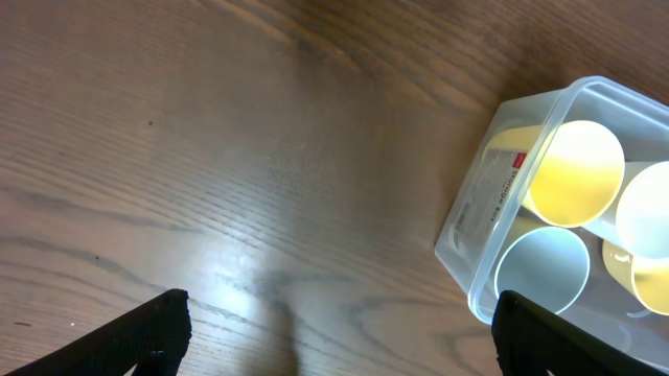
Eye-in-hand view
(1) What is the lateral distance, with direction, from the gripper tips to the yellow cup seen at column 640, row 273? No need to be exact.
Solution: Right: 28 cm.
(2) How far forward must the end effector still travel before its fingertips draw even with the white cup seen at column 632, row 225? No need to be exact.
Solution: 14 cm.
(3) How much does the wrist need to advance for the fingertips to be even with the yellow cup seen at column 640, row 273? No need to be exact.
Solution: 18 cm.
(4) Which way should I jog the tool to line it up with the white cup seen at column 632, row 225, left or right?
Solution: Right.
